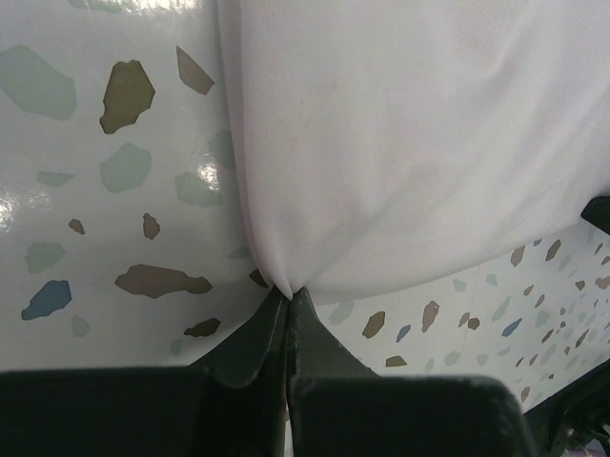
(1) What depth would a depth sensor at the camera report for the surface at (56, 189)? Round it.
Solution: 10 cm
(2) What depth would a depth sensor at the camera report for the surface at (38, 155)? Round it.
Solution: 10 cm
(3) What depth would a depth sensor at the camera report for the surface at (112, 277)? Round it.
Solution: 12 cm
